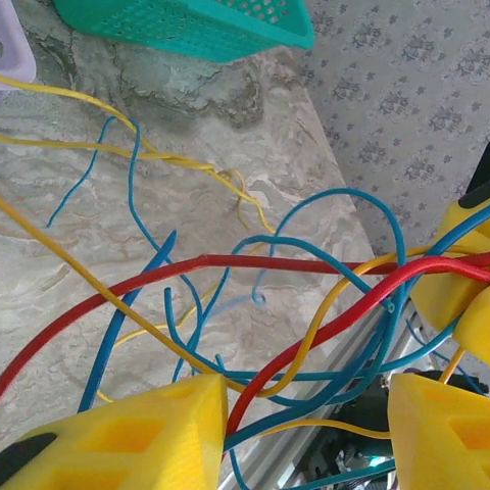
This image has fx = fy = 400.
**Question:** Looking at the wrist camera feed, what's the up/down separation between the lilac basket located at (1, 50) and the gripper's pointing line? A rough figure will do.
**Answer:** up: 7 cm

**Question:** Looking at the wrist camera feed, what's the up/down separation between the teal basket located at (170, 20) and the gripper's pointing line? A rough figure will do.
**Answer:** up: 10 cm

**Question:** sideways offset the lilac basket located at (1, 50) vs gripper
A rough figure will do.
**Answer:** left: 15 cm

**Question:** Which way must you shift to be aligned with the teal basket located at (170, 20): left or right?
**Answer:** left

